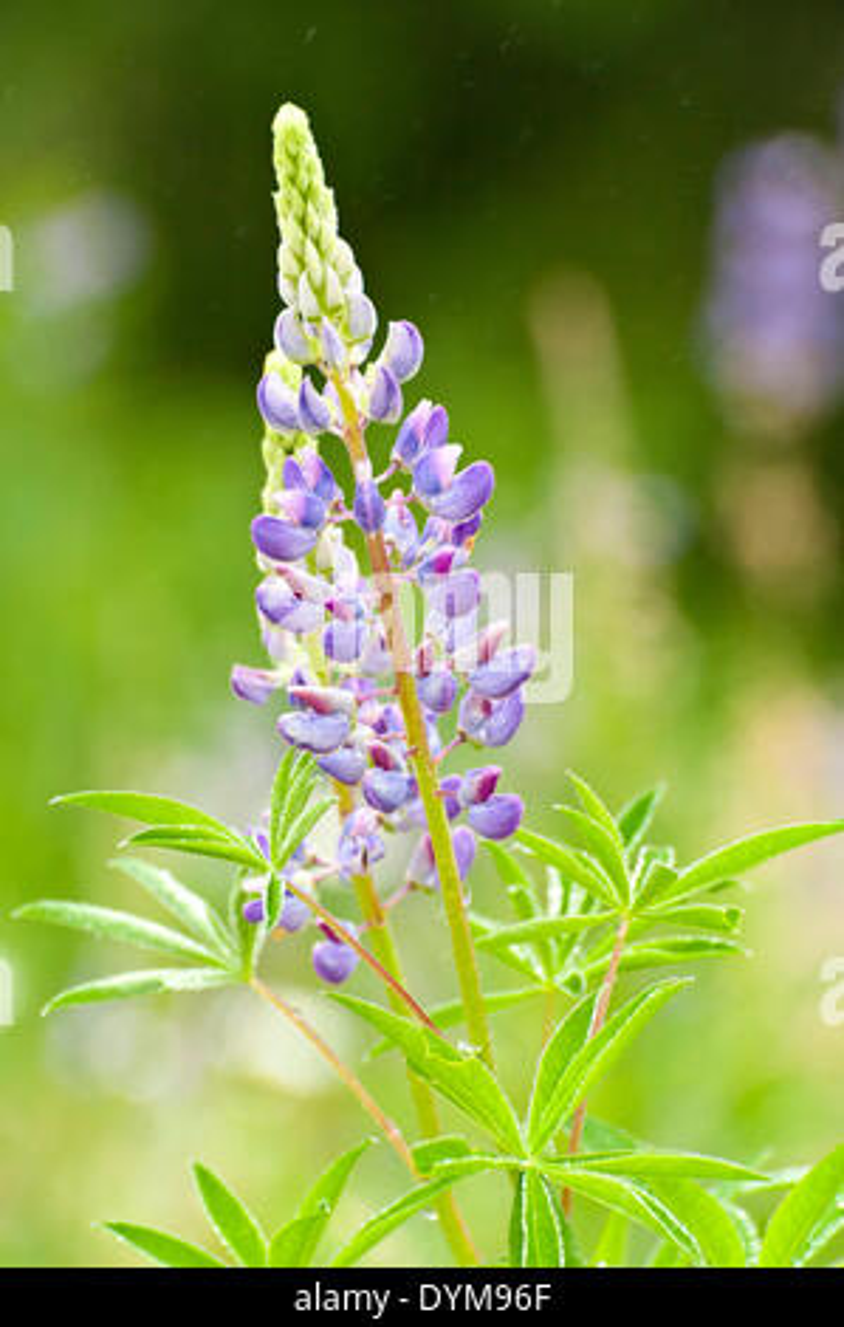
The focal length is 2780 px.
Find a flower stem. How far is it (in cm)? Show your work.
Position in the image: (419, 755)
Opposite edges: (334, 376), (486, 1060)
Size in the image = sqrt((486 - 334)**2 + (1060 - 376)**2) = 701 px
True size ~ 15.7 cm
Depth = focal length * true size / size in the image = 2780 * 15.7 / 701 = 62.3 cm
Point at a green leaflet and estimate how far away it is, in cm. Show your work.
Position in the image: (650, 1167)
Opposite edges: (540, 1161), (757, 1173)
Size in the image = sqrt((757 - 540)**2 + (1173 - 1161)**2) = 217 px
True size ~ 4.8 cm
Depth = focal length * true size / size in the image = 2780 * 4.8 / 217 = 61.5 cm
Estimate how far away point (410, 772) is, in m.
0.64
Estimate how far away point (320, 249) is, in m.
0.65
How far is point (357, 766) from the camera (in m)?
0.63
